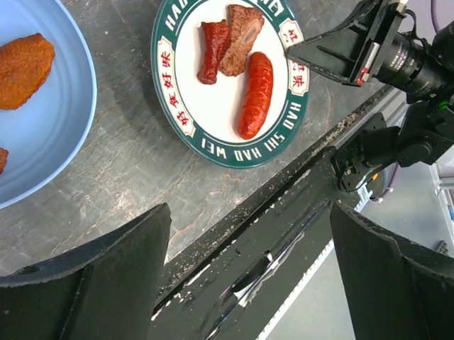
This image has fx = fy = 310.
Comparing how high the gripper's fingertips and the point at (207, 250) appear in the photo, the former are higher.
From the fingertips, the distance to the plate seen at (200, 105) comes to 179 millimetres.
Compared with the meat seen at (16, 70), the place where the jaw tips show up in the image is lower.
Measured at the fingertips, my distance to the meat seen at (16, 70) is 204 millimetres.
